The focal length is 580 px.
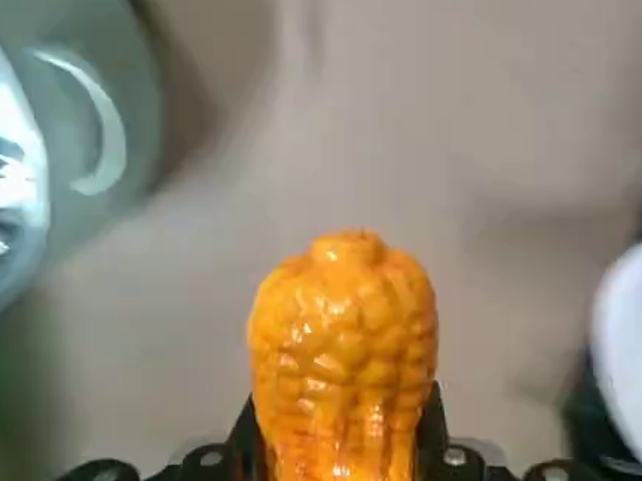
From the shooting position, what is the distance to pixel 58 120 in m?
0.29

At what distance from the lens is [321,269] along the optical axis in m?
0.12

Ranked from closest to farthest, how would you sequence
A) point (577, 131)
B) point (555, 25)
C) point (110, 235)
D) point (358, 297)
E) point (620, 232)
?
point (358, 297)
point (555, 25)
point (577, 131)
point (620, 232)
point (110, 235)

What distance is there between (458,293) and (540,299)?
59mm

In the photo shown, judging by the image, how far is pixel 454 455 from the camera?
0.11m

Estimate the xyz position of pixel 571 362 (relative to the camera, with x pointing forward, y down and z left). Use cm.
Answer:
(42.6, 9.4, -19.1)

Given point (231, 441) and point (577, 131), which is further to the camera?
point (577, 131)

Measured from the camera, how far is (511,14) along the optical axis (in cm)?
32.6

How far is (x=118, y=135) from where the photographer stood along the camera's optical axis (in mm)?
308

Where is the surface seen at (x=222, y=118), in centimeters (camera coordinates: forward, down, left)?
(40.6, -8.6, 6.8)

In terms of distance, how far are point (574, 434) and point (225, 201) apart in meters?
0.31

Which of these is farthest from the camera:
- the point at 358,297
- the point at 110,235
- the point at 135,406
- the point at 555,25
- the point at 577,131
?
the point at 135,406

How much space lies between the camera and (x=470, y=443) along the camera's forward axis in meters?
0.49

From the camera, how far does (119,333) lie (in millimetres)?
526

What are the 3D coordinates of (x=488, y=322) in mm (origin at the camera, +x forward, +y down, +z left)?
(429, 62, -127)

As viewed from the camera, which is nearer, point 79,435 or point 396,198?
point 396,198

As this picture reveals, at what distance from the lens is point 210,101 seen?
15.81 inches

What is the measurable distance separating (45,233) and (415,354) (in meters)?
0.27

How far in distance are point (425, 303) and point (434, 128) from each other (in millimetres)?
270

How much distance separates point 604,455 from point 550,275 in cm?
12.4

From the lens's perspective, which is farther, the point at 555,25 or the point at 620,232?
the point at 620,232

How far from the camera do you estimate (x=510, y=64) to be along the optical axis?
1.113 ft

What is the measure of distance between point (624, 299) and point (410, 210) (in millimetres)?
150
